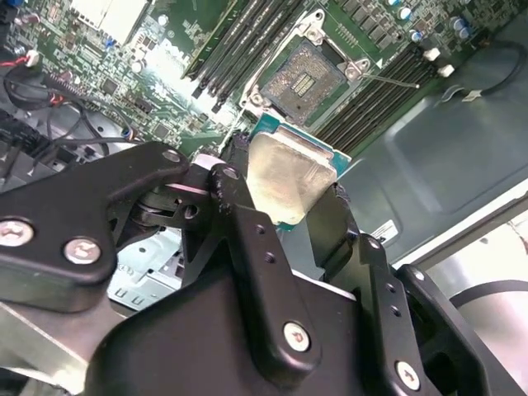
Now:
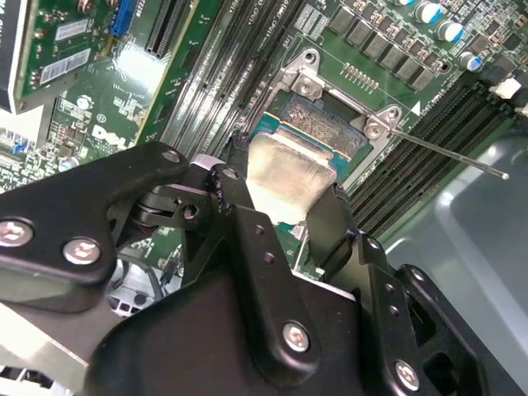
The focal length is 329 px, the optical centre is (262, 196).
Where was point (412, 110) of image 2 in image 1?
[376, 63]
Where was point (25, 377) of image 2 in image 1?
hidden
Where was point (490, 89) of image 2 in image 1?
[423, 54]
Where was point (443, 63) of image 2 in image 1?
[398, 34]
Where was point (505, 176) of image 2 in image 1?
[417, 86]
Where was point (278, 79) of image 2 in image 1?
[296, 27]
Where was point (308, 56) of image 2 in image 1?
[317, 15]
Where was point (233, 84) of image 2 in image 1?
[267, 25]
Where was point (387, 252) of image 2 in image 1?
[348, 170]
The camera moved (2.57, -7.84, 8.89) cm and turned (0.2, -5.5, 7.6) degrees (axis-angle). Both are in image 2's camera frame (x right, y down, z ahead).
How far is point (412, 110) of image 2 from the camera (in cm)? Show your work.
Same point in image 1: (376, 63)
Lens distortion: small
Corrected for the turn = (376, 63) rotated by (-0.2, 5.5, -7.6) degrees = (393, 43)
Parallax in y = 43 − 110 = -67 px
Pixels from centre = 43 − 196 = -153 px
Depth = (focal length × move down − pixels from centre × move ahead) ÷ parallax = (329 × (-7.84) − (-153) × 8.89) ÷ (-67) = (-2579.36 − (-1360.17)) ÷ (-67) = -1219.19 ÷ (-67) = 18.2 cm
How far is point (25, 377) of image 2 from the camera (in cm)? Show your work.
Same point in image 1: hidden, so can't triangulate
Estimated depth ≈ 21.6 cm
